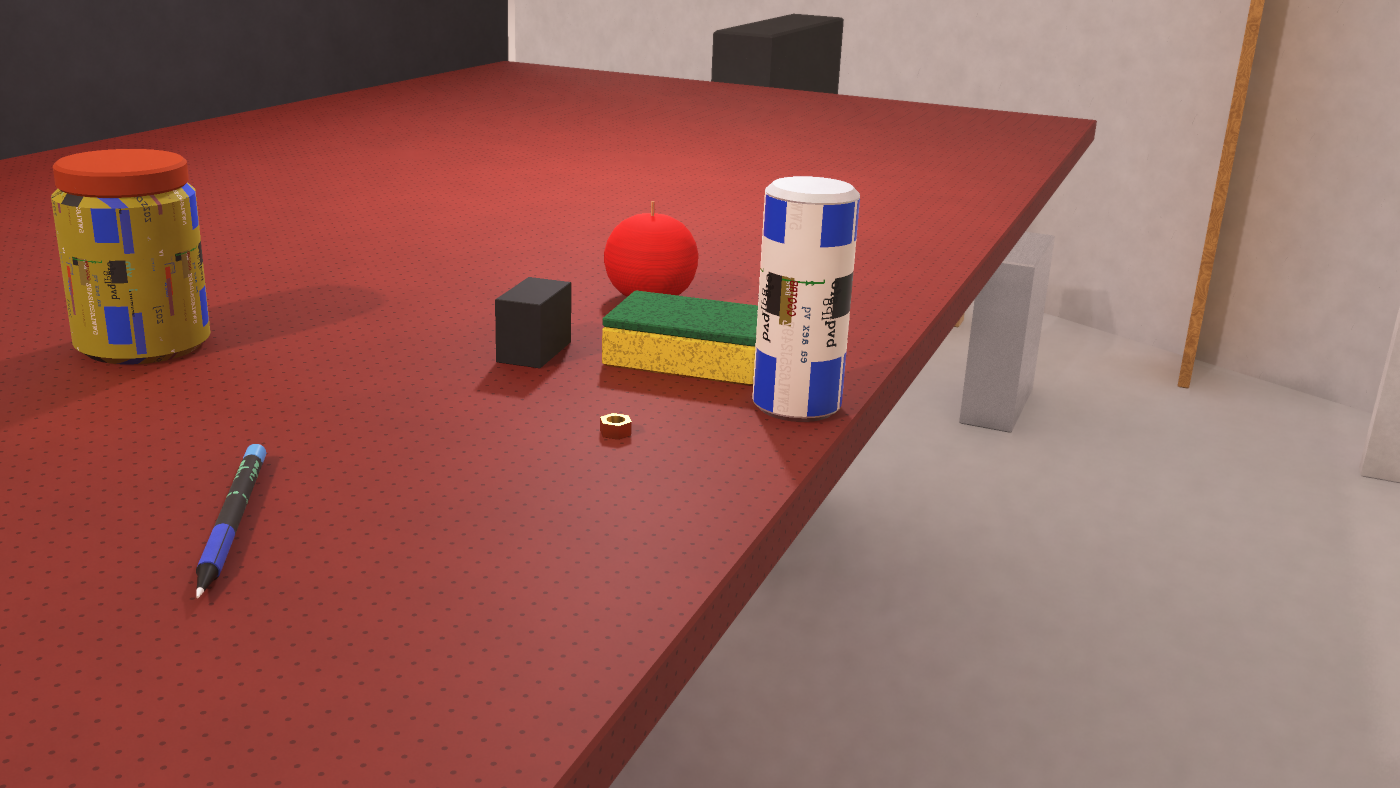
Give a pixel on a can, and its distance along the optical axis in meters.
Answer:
[804, 297], 0.712 meters

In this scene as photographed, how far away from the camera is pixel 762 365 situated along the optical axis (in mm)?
741

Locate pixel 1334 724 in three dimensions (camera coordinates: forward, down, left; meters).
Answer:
(2.058, 0.530, -1.018)

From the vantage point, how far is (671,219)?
0.927 metres

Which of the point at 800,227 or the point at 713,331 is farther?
the point at 713,331

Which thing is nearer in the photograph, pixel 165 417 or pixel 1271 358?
pixel 165 417

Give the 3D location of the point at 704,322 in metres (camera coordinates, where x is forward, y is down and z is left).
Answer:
(0.804, -0.045, -0.003)

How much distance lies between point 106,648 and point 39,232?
26.53 inches

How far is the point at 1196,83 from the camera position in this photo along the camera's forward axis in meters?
3.518

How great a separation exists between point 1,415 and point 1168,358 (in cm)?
345.5

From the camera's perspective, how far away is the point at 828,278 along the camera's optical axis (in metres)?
0.710

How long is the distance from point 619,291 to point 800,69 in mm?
1392

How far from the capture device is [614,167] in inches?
54.62

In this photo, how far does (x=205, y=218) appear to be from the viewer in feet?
3.663

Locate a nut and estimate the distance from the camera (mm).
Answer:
(615, 426), 707 mm

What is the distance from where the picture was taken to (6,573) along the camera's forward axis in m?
0.551

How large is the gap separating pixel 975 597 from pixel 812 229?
180.8cm

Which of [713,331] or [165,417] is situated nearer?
[165,417]

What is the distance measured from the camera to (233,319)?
0.871m
